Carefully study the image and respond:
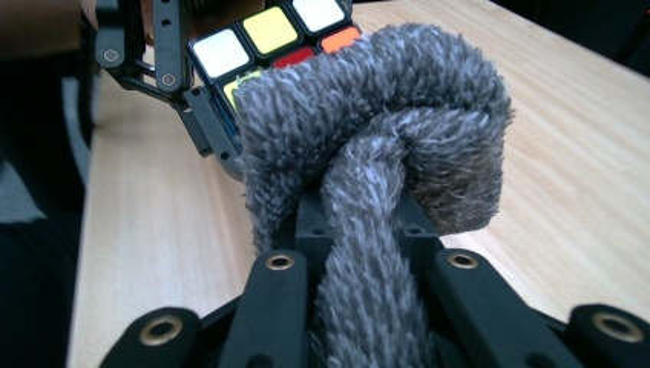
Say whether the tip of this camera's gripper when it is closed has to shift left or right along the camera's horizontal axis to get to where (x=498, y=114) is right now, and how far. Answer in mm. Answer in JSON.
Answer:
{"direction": "right", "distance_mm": 38}

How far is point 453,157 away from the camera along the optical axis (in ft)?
0.293

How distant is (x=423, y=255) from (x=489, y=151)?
3.8 cm

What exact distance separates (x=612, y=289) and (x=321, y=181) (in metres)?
0.227

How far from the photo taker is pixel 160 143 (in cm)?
28.2

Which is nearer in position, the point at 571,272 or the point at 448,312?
the point at 448,312

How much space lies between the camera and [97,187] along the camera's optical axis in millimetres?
245

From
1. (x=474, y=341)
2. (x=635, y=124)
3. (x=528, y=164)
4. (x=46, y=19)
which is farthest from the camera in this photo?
(x=635, y=124)

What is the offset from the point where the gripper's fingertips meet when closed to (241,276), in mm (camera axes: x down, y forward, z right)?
(50, 91, -59)

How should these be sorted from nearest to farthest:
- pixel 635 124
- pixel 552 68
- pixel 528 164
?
pixel 528 164 → pixel 635 124 → pixel 552 68

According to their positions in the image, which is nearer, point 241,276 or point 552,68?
point 241,276

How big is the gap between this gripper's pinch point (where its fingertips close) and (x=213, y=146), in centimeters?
5.7

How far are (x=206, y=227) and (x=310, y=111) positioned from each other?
0.171 meters

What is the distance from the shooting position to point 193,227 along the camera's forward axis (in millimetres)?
226

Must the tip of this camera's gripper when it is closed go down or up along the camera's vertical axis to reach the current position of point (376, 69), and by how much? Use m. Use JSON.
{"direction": "up", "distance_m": 0.035}

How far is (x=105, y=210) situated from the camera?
0.759 feet

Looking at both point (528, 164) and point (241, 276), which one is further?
point (528, 164)

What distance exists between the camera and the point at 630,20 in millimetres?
1077

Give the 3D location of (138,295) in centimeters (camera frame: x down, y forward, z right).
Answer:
(6.5, 19.2, -10.8)

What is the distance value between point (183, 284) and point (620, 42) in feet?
4.993

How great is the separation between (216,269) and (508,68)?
39.8 centimetres

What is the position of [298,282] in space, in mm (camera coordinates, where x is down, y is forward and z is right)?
(19, 63, -5)

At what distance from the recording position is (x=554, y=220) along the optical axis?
9.59 inches

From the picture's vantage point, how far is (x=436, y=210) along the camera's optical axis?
0.361 ft

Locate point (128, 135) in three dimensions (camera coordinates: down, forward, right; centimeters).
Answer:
(-4.2, 28.7, -17.0)

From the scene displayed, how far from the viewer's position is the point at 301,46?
0.460 ft

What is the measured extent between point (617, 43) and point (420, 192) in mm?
1491
